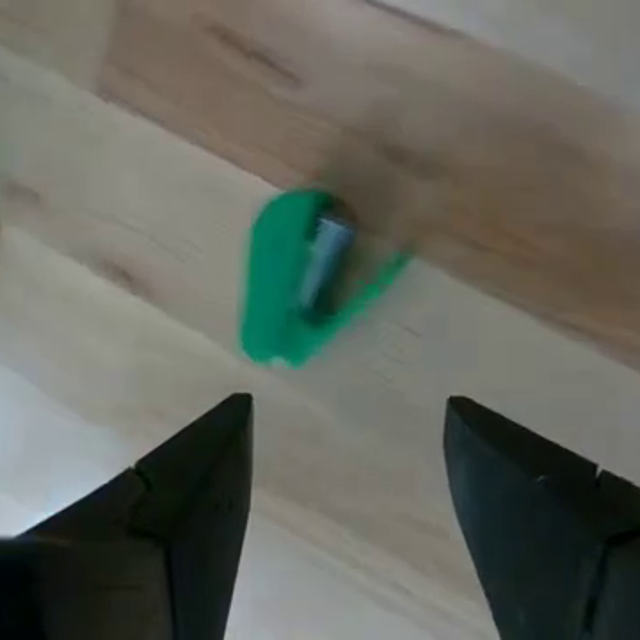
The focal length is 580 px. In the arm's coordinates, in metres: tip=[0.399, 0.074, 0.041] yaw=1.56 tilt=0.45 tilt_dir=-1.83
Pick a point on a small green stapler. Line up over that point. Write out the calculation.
Small green stapler: at (308, 281)
Where the gripper would land: (409, 376)
Gap right in the picture ≈ -0.018 m
Gap up in the picture ≈ 0.024 m
Picture right, in the arm's axes = (cos(yaw), sin(yaw)) = (cos(1.56), sin(1.56)) = (0.011, 1.000)
Picture up, in the arm's axes = (-sin(yaw), cos(yaw)) = (-1.000, 0.011)
Move = gap right × picture right + gap up × picture up = -0.018 × (0.011, 1.000) + 0.024 × (-1.000, 0.011) = (-0.024, -0.018) m
Target = tip + move = (0.399, 0.074) + (-0.024, -0.018) = (0.375, 0.056) m
Length of the move = √((-0.024)² + (-0.018)²) = 0.030 m
Already lined up (within 0.02 m)? 0.030 ≥ 0.02, so no
